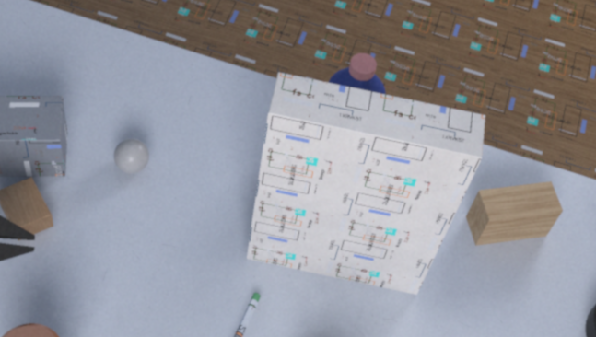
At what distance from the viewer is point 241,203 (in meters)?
1.210

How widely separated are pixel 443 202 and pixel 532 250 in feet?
0.884

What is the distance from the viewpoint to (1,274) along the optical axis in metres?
1.123

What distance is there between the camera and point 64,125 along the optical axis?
1.189m

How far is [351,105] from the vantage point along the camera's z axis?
94.6 centimetres

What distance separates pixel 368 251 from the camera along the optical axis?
110.6 cm

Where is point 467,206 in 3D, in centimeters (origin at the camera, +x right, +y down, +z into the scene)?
(21.1, 4.8, 124.5)

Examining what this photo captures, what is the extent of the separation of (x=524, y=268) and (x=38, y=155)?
1.948 ft

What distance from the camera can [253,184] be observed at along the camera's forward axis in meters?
1.227

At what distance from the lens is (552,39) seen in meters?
2.433

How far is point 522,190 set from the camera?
1.192 m

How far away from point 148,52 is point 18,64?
0.168m

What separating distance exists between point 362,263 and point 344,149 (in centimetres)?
21.7

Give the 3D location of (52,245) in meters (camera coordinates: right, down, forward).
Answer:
(-0.283, 0.089, 1.150)

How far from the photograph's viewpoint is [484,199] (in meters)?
1.178

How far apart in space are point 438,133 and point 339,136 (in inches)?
3.69

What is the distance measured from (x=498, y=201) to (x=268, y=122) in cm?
36.5

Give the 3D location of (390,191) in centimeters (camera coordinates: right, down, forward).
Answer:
(9.3, 2.4, 100.2)
